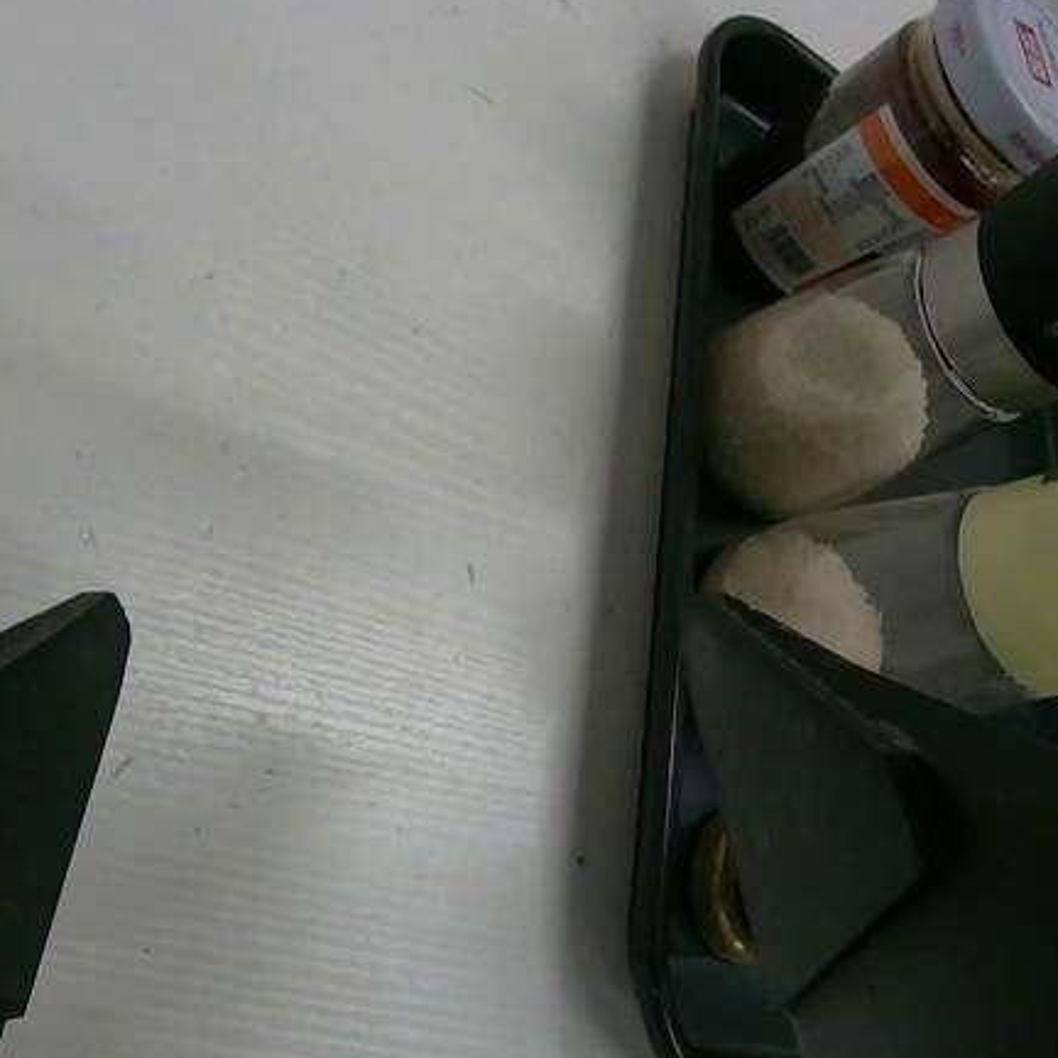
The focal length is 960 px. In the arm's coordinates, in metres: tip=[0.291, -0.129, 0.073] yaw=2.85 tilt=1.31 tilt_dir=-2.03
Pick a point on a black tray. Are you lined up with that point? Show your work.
Black tray: pixel (711, 1020)
Going straight down, the gripper lands at: (253, 682)
Offset right in the picture ≈ 0.123 m
Offset up in the picture ≈ -0.070 m
Picture right, in the arm's axes = (cos(yaw), sin(yaw)) = (cos(2.85), sin(2.85)) = (-0.958, 0.287)
Picture up, in the arm's axes = (-sin(yaw), cos(yaw)) = (-0.287, -0.958)
Move = offset right * picture right + offset up * picture up = 0.123 * (-0.958, 0.287) + (-0.070) * (-0.287, -0.958) = (-0.098, 0.102) m
New position = tip + move = (0.291, -0.129) + (-0.098, 0.102) = (0.193, -0.027) m
Length of the move = sqrt((-0.098)^2 + 0.102^2) = 0.141 m
Lined up (within 0.02 m)? 0.141 >= 0.02, so no
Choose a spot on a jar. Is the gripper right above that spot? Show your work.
Jar: pixel (978, 91)
Going straight down, the gripper lands at: (253, 682)
Offset right in the picture ≈ 0.153 m
Offset up in the picture ≈ 0.157 m
Picture right, in the arm's axes = (cos(yaw), sin(yaw)) = (cos(2.85), sin(2.85)) = (-0.958, 0.287)
Picture up, in the arm's axes = (-sin(yaw), cos(yaw)) = (-0.287, -0.958)
Move = offset right * picture right + offset up * picture up = 0.153 * (-0.958, 0.287) + 0.157 * (-0.287, -0.958) = (-0.192, -0.106) m
New position = tip + move = (0.291, -0.129) + (-0.192, -0.106) = (0.099, -0.235) m
Length of the move = sqrt((-0.192)^2 + (-0.106)^2) = 0.219 m
Lined up (within 0.02 m)? 0.219 >= 0.02, so no
